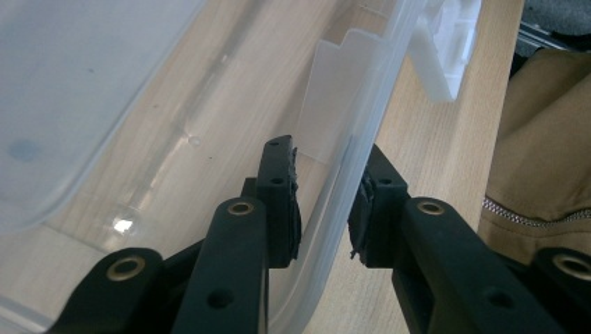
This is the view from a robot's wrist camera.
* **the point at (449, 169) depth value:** 18.6 cm.
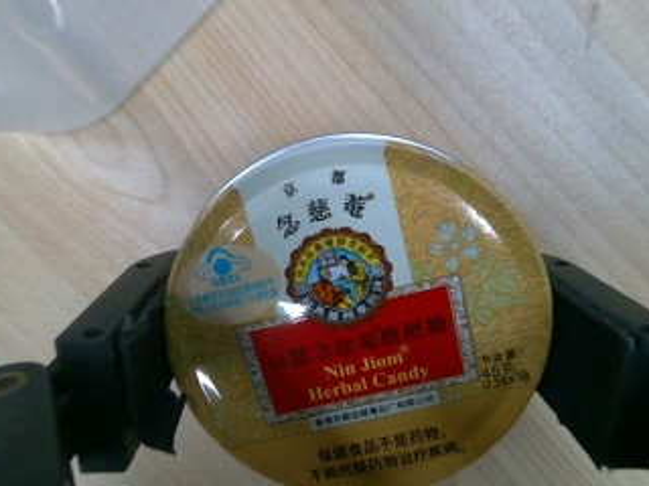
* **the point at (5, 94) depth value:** 10.5 cm.
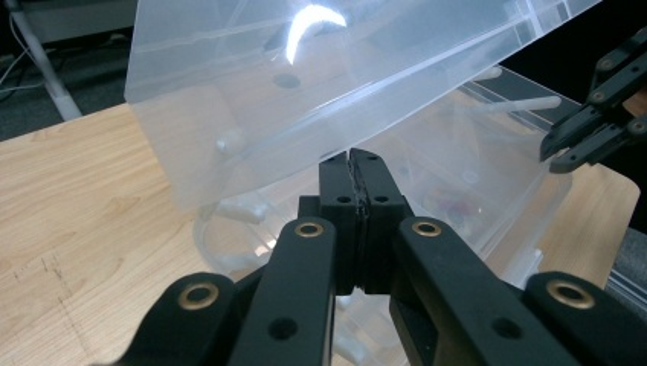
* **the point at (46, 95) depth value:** 147.3 cm.
